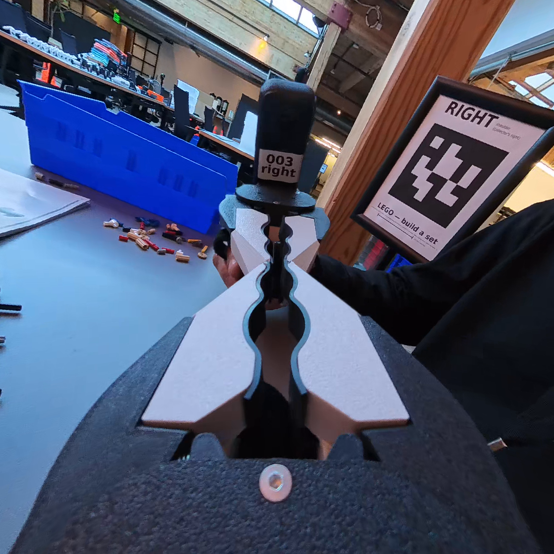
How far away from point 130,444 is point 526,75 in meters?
5.374

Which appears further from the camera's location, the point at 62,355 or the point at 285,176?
the point at 285,176

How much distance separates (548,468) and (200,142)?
3.579 m

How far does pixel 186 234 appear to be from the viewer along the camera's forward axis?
43.8 cm

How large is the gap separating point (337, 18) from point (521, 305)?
5713mm

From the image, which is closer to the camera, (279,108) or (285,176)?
(279,108)

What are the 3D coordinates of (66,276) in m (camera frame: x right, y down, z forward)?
(-0.186, 0.001, 0.244)

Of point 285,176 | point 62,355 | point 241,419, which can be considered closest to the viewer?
point 241,419

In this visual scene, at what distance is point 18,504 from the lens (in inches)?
4.40

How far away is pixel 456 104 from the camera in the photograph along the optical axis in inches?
20.96

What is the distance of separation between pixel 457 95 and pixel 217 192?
489 mm

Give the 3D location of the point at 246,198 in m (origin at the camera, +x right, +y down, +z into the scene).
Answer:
(-0.025, -0.065, 0.233)

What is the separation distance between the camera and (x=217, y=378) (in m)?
0.073

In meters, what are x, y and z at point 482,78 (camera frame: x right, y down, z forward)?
(2.288, -2.193, 3.146)

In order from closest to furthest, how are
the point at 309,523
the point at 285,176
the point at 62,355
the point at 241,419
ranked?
1. the point at 309,523
2. the point at 241,419
3. the point at 62,355
4. the point at 285,176

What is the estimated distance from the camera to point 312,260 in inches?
7.34

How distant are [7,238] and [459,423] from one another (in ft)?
1.166

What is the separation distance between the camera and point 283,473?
5.0cm

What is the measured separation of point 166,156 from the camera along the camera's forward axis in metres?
0.410

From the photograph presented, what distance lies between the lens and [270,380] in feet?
0.782

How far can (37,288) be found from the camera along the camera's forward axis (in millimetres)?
219

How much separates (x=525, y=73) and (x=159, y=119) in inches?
214.29

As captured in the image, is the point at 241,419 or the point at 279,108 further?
the point at 279,108
